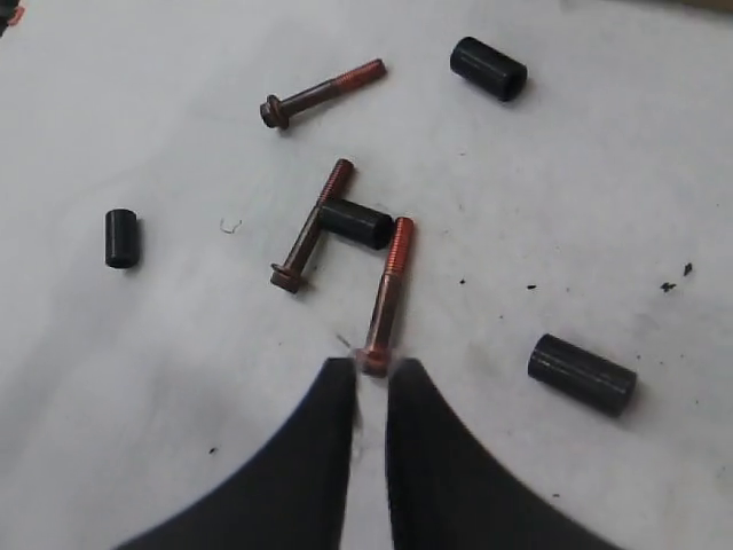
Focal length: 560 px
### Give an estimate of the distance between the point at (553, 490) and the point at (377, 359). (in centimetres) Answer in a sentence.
The actual distance between the point at (553, 490) and the point at (377, 359) is close to 8.5cm.

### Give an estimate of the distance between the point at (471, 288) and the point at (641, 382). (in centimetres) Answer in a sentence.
The actual distance between the point at (471, 288) and the point at (641, 382) is close to 7.5cm.

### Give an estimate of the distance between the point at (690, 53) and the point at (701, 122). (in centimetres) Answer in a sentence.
The actual distance between the point at (690, 53) and the point at (701, 122) is close to 3.2cm.

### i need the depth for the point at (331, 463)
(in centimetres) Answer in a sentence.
From where the picture was taken, the point at (331, 463) is about 7.8cm away.

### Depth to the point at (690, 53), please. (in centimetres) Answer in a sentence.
The point at (690, 53) lies at roughly 23.3cm from the camera.

